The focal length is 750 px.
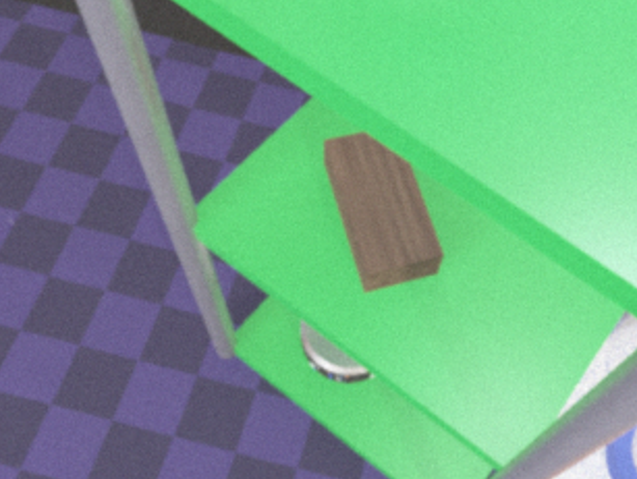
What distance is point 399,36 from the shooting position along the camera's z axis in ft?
0.79

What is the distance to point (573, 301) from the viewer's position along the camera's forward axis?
1.459 feet

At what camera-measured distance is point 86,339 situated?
701 mm

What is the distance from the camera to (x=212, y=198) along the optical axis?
47.9 cm

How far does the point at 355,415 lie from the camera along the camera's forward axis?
0.65m

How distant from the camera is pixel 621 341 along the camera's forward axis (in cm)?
68.8

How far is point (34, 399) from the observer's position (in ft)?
2.23

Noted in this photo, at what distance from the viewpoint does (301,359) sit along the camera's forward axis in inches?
26.46

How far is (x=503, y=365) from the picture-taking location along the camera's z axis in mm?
428
